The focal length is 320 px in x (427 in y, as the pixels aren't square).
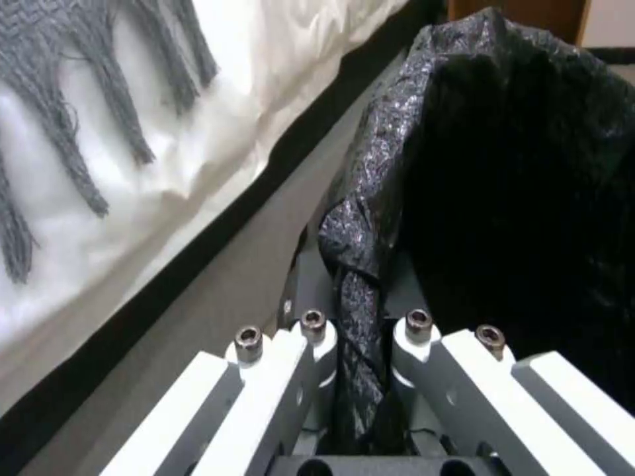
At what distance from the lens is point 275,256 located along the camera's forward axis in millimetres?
609

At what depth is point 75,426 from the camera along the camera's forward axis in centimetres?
39.4

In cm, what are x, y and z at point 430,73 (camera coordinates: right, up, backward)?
(4.4, 5.0, -12.7)

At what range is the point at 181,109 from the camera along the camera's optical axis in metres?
0.32

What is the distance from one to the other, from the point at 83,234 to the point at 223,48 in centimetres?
19.1

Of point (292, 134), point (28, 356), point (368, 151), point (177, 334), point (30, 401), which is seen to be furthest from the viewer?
point (292, 134)

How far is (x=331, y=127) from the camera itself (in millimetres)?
713

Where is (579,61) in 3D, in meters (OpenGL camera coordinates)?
(0.116, 0.060, -0.143)

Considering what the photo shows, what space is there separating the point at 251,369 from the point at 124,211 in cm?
25.2

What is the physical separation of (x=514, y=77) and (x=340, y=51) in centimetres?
51.2

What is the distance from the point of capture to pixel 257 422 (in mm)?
68

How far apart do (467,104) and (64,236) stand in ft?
0.94

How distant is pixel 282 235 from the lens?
611 mm

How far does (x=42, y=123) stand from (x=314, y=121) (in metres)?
0.46

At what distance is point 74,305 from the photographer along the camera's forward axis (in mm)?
268

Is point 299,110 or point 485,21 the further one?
point 299,110

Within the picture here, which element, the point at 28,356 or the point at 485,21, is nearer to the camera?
the point at 485,21

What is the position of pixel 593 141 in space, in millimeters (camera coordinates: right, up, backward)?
(132, 36, -154)

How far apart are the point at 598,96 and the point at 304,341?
0.16 meters

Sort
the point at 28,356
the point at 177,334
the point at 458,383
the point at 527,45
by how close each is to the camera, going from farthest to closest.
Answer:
1. the point at 177,334
2. the point at 28,356
3. the point at 527,45
4. the point at 458,383

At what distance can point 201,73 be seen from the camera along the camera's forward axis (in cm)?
32.5

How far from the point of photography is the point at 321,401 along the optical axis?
96 millimetres
